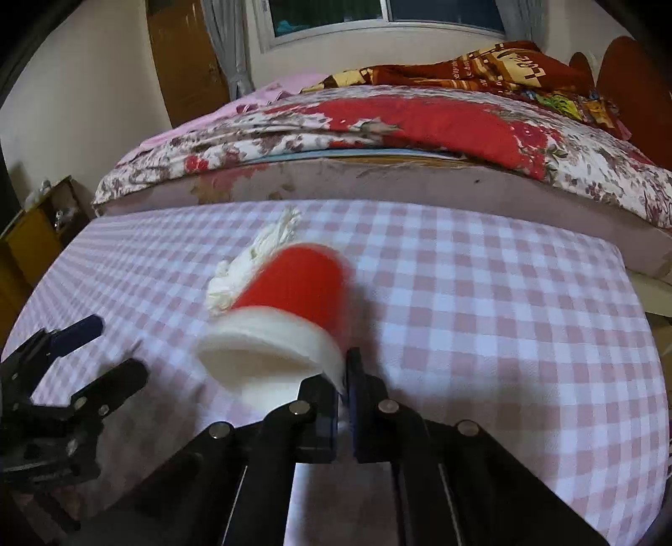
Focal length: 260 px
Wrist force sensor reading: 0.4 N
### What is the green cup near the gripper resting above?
The cup is red rather than green, and it is above a checked cloth.

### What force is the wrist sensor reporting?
The wrist sensor is reporting a force of 0.4 N.

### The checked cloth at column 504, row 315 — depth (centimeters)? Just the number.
14.0

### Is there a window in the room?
Yes, there is a window on the back wall.

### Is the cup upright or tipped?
Tipped over

